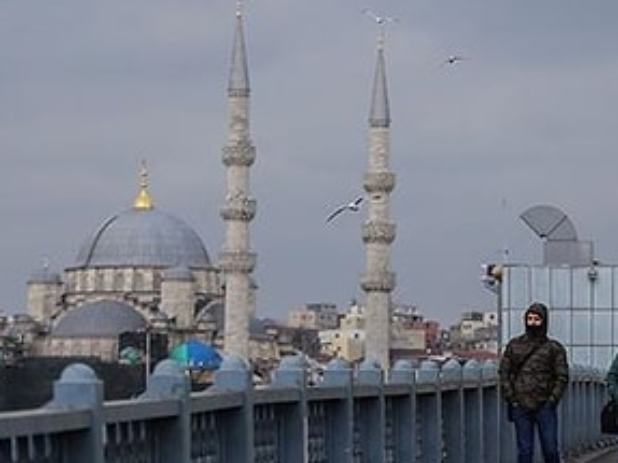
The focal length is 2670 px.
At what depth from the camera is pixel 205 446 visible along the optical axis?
11.8 metres

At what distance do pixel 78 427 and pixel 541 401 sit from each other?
40.3 ft

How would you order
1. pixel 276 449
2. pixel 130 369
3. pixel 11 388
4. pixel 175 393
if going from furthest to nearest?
pixel 130 369 > pixel 11 388 > pixel 276 449 > pixel 175 393

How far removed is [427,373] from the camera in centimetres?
1953

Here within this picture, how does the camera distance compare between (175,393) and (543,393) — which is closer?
(175,393)

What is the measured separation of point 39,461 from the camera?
8.92 m

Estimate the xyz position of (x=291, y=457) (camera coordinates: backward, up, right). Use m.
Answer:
(-13.63, -1.15, -0.09)

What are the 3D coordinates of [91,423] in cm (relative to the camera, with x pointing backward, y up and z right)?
(-932, -67, -76)

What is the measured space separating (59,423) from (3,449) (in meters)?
0.57

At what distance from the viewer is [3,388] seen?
76.2ft

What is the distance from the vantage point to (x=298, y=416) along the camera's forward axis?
13.8 m

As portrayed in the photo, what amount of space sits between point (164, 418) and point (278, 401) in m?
2.78

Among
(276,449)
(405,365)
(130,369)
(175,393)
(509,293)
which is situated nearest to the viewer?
(175,393)

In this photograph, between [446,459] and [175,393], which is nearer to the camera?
[175,393]

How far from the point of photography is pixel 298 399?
13904 millimetres

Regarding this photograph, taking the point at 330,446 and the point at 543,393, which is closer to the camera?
the point at 330,446

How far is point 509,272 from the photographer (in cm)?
6629

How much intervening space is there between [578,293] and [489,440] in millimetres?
44710

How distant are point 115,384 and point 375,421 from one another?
729 centimetres

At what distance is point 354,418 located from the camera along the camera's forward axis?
16218 millimetres

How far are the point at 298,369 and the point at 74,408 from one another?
15.7 feet

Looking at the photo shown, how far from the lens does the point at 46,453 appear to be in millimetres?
9026

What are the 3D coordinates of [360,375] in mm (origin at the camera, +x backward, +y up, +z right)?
(-16221, -876, 313)
